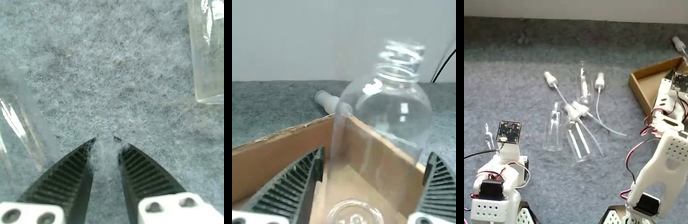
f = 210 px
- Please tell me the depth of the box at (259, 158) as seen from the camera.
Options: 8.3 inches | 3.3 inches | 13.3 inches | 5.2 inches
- 5.2 inches
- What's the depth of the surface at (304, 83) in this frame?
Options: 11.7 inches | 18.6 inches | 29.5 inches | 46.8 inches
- 11.7 inches
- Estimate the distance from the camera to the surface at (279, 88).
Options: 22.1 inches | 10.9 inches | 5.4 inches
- 10.9 inches
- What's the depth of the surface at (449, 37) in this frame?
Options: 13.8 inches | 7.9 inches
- 13.8 inches
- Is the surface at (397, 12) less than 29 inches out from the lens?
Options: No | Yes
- Yes
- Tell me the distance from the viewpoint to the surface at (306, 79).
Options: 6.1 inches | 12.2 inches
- 12.2 inches
